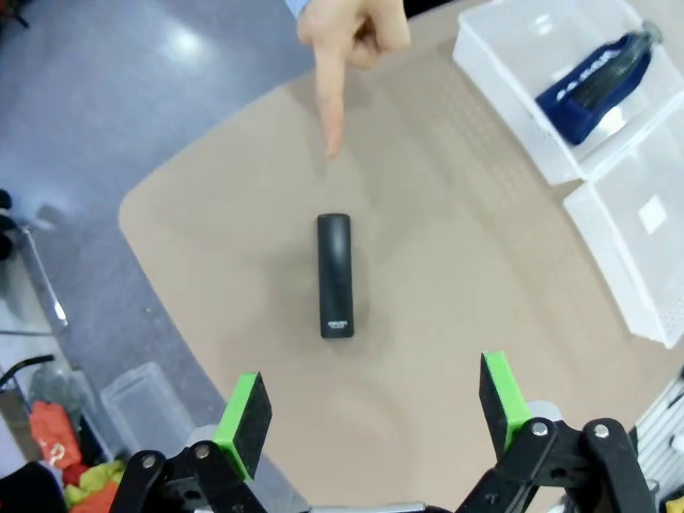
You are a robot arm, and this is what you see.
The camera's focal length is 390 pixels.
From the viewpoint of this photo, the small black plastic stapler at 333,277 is 33.1 cm away.
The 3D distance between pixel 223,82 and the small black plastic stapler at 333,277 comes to 131.8 cm.
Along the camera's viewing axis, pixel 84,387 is 116.1 cm out.
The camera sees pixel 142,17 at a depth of 136.9 cm.
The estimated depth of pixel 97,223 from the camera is 128.2 cm.
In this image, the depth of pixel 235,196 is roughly 38.3 cm.
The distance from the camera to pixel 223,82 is 134.4 cm.
